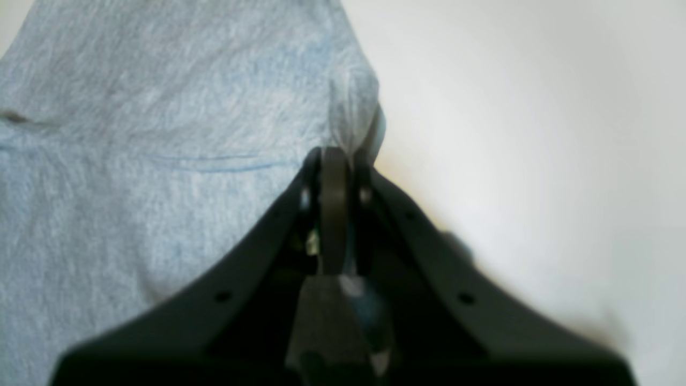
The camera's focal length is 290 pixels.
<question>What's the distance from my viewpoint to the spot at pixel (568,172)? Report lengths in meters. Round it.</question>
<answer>0.10 m.</answer>
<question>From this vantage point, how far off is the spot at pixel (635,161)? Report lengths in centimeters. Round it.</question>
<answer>10 cm.</answer>
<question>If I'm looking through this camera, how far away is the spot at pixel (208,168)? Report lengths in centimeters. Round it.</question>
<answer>12 cm.</answer>
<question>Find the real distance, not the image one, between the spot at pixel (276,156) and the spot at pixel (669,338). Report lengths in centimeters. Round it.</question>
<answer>14 cm.</answer>
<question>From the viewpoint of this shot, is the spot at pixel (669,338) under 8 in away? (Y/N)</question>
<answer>Y.</answer>
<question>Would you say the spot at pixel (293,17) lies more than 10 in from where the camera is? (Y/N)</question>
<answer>N.</answer>
